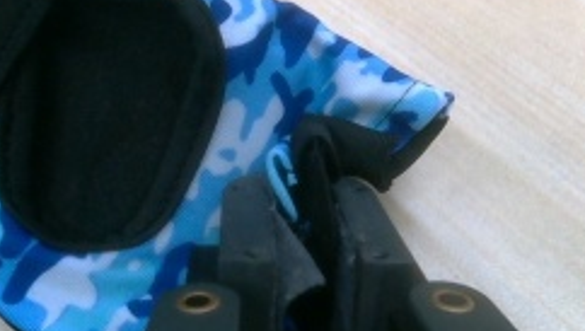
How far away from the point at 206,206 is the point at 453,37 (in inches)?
3.88

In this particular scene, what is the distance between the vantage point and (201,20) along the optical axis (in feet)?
0.266

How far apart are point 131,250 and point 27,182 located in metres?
0.020

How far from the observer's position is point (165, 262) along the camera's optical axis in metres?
0.086

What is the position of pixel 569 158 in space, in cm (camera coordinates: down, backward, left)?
(-0.2, -13.5, -6.7)

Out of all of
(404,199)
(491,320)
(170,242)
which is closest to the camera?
(491,320)

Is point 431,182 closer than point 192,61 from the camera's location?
No

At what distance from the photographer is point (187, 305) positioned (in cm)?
6.6

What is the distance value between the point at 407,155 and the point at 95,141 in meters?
0.058

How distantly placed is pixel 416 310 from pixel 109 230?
0.161 ft

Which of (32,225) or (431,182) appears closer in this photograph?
(32,225)

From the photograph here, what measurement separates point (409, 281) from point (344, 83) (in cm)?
4.0

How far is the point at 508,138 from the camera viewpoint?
138 millimetres

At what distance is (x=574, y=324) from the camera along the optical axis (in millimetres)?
116

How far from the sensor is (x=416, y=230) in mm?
128

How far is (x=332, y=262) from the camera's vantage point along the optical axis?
8.1 centimetres

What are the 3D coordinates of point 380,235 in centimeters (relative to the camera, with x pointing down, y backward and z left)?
(1.0, -7.9, -1.3)

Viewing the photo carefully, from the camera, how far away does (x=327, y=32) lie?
0.097 meters

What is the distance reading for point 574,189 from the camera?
131mm

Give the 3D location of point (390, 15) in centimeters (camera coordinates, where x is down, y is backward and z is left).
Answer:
(-4.4, -16.1, -2.9)

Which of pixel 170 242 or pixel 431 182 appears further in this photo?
pixel 431 182

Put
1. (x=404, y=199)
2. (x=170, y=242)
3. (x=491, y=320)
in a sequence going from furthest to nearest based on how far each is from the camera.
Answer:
1. (x=404, y=199)
2. (x=170, y=242)
3. (x=491, y=320)
